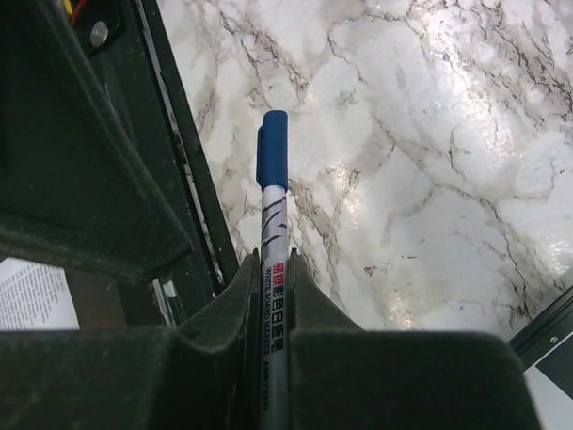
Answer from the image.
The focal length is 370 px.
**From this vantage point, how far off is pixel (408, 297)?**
That's 252 millimetres.

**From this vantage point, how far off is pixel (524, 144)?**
That's 222 millimetres.

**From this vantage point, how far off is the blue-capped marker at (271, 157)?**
That's 147 millimetres.

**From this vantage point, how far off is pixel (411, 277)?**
That's 251 millimetres.

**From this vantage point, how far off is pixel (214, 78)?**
That's 345 millimetres.

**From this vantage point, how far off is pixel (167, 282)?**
That's 365 millimetres.

